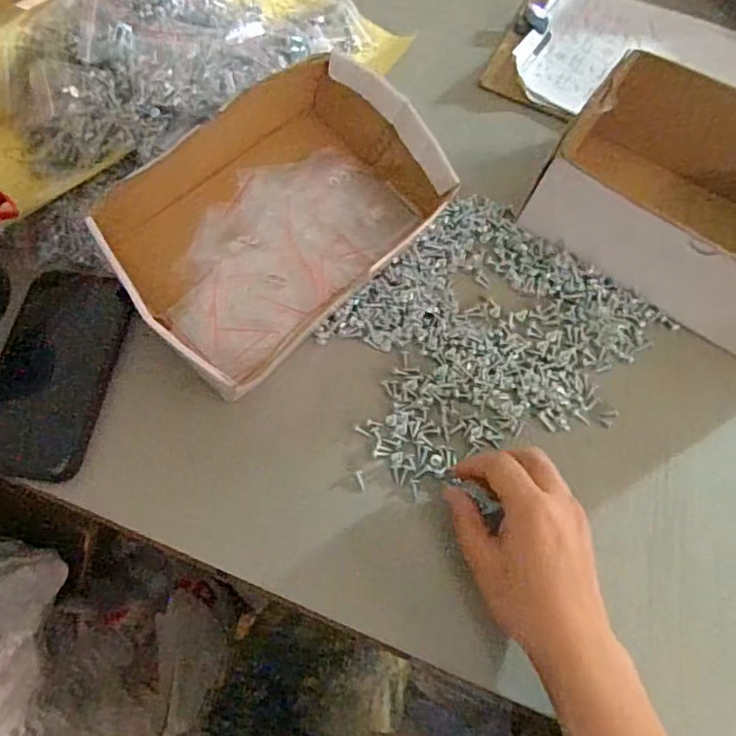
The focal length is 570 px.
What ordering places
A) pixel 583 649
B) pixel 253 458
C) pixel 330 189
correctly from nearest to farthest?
pixel 583 649
pixel 253 458
pixel 330 189

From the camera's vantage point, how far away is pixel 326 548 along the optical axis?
390 millimetres

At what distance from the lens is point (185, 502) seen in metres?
0.391

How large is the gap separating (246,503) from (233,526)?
18 mm

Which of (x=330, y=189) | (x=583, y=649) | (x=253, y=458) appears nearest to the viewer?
(x=583, y=649)

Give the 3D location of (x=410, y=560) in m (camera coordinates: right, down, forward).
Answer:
(0.027, 0.130, 0.400)

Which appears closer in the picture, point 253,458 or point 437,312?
point 253,458

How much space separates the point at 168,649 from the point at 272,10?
2.438 ft

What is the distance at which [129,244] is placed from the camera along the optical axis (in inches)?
16.39

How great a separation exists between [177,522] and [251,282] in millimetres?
185

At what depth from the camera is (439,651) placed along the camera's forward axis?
0.381 metres

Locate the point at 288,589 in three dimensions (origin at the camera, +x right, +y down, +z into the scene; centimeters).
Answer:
(-5.3, 14.4, 37.5)

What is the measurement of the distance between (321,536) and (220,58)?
391 millimetres

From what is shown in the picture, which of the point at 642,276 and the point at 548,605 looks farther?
the point at 642,276

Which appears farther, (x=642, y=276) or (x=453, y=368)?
(x=642, y=276)

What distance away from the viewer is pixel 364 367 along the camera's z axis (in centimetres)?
45.0

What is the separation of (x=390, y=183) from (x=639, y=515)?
31.9cm

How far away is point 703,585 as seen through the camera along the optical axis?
0.423m

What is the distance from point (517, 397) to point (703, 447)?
0.481 feet

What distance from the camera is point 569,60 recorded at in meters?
0.632

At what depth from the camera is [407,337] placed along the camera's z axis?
46.3cm

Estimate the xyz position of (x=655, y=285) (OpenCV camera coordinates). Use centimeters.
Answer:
(23.9, -7.0, 50.8)

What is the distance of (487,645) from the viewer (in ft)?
1.263
